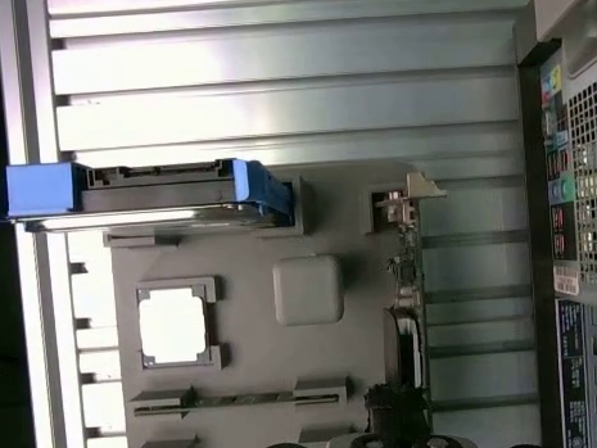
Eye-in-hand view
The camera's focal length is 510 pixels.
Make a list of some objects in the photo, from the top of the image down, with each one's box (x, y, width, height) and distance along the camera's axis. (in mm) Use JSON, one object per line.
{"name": "gray square block", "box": [273, 255, 71, 71], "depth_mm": 217}
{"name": "silver square processor", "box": [139, 288, 68, 78], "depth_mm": 341}

